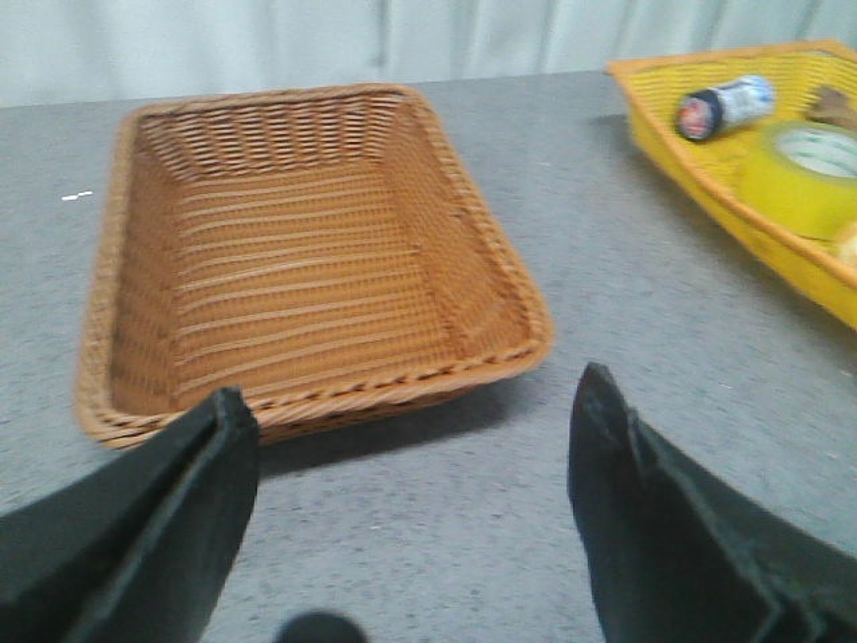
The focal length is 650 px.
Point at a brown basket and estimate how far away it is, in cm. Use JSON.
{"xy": [304, 251], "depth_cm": 48.5}
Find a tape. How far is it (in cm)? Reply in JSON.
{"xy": [798, 180], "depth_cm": 50.8}
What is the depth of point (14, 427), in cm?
37.4
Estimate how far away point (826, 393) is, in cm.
41.5
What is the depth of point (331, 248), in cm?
48.9
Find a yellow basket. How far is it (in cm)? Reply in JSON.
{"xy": [832, 67], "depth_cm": 68.2}
